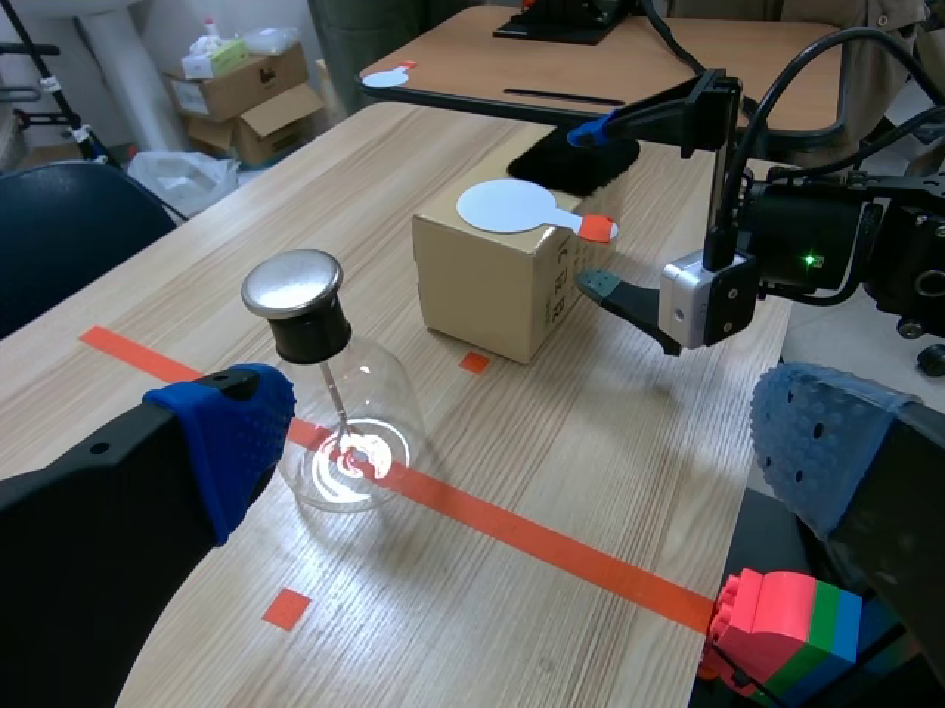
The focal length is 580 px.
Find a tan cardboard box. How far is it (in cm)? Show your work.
Position in the image: (211, 99)
Edges: (175, 100), (308, 73)
Apparent span = √((308 - 175)² + (100 - 73)²) = 136 px
Actual span ≈ 50.6 cm
Distance = focal length × actual span / apparent span = 580 × 50.6 / 136 = 215.8 cm
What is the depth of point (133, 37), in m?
2.00
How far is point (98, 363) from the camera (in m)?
0.48
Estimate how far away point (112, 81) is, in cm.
205.4
